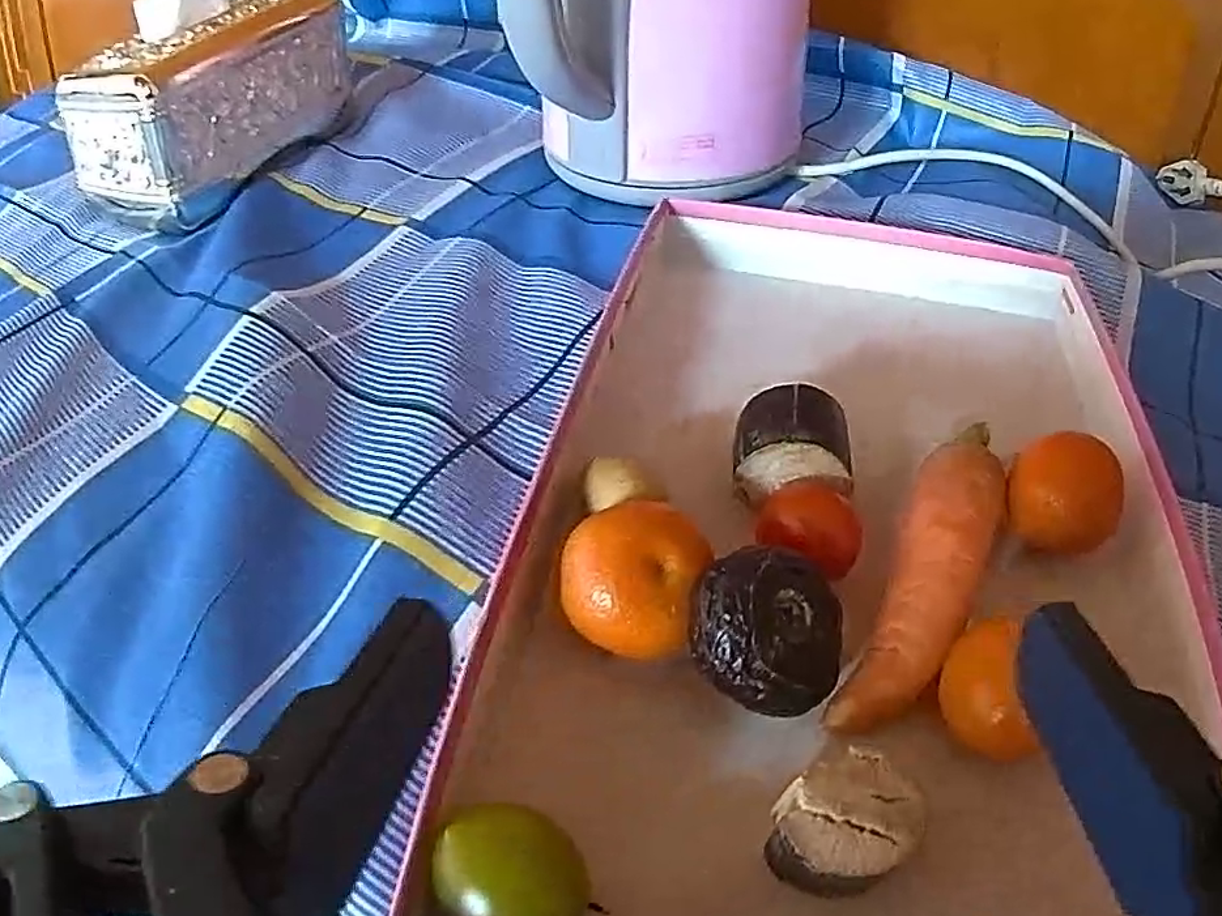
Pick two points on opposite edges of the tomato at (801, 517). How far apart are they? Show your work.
True span ~ 2.9 cm
Endpoints: (765, 499), (860, 546)
Span in pixels = sqrt((860 - 765)**2 + (546 - 499)**2) = 106 px
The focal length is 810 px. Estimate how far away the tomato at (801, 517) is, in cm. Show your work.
Distance = focal length * true span / span in pixels = 810 * 2.9 / 106 = 22.2 cm
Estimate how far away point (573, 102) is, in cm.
34.2
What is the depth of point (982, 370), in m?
0.311
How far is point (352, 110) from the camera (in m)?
0.479
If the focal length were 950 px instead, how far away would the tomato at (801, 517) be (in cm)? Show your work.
Distance = focal length * true span / span in pixels = 950 * 2.9 / 106 = 26.0 cm
